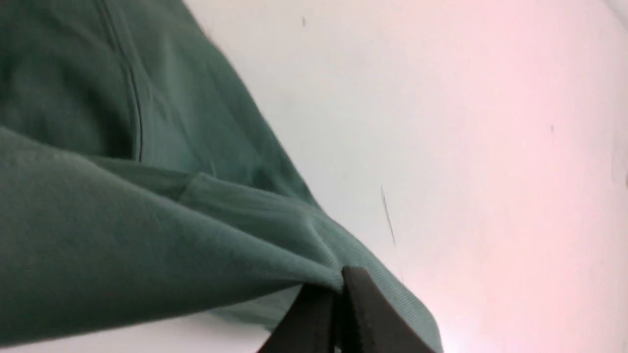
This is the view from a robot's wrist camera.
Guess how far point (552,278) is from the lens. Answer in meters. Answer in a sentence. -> The range from the camera to point (552,278) is 0.559 m.
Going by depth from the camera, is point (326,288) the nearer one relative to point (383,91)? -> yep
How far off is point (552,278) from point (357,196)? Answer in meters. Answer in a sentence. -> From point (357,196) to point (552,278) it is 0.325 m.
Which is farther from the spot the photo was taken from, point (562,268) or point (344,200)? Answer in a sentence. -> Comparing point (344,200) and point (562,268), the more distant object is point (562,268).
